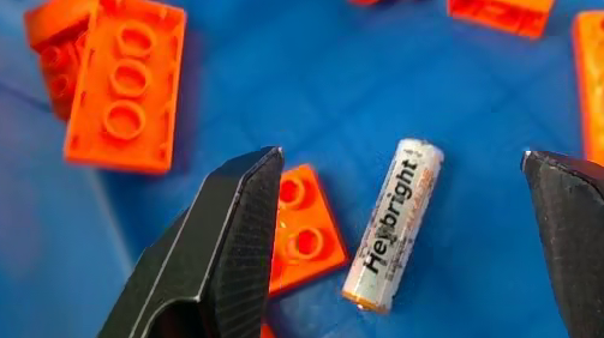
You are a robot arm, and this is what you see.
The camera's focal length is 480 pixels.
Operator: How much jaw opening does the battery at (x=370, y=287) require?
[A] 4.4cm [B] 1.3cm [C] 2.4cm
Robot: B
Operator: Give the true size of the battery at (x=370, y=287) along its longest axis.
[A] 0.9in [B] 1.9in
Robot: B
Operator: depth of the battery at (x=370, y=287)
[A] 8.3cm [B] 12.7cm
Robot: B
